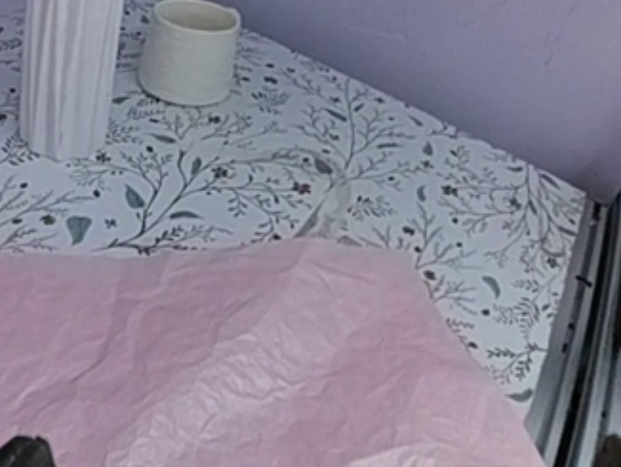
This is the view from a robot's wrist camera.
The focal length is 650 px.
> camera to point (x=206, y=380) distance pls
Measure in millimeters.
394 mm.
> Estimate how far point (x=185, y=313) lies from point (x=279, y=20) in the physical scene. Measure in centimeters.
58.2 cm.
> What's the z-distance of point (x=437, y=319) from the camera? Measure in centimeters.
49.6 cm.
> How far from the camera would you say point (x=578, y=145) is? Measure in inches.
30.6 in.
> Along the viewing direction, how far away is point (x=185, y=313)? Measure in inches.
17.0 in.
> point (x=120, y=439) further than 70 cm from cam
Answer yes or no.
No.
